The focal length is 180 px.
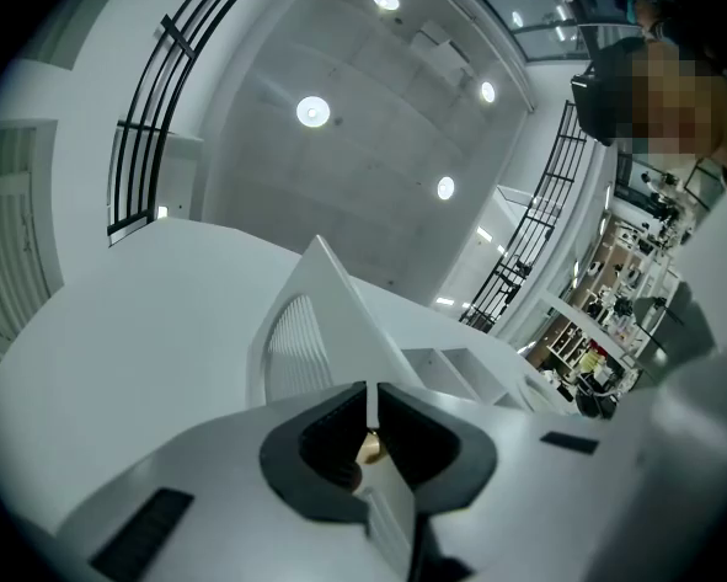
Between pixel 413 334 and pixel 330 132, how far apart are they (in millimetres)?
4525

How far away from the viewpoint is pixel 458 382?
0.62 m

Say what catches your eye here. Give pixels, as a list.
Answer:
- thin door panel (327, 318)

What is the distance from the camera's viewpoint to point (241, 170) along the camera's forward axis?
126.31 inches

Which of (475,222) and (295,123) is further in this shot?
(475,222)

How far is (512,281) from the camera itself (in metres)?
4.03

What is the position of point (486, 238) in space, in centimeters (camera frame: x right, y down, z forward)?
(415.2, -179.8, 544.5)

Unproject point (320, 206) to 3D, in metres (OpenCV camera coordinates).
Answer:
(-1.070, -2.099, 4.296)

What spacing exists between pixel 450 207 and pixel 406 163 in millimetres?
1897

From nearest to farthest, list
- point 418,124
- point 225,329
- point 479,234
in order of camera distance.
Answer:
point 225,329 < point 418,124 < point 479,234

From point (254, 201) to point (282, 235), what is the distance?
3.511 ft

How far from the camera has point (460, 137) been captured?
408.5 centimetres

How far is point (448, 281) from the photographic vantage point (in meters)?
5.86

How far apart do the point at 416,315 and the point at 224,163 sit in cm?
399.3

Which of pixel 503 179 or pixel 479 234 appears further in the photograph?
pixel 479 234

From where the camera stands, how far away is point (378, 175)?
13.989ft

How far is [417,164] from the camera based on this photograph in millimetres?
4317

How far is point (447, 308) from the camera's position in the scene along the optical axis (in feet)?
21.55
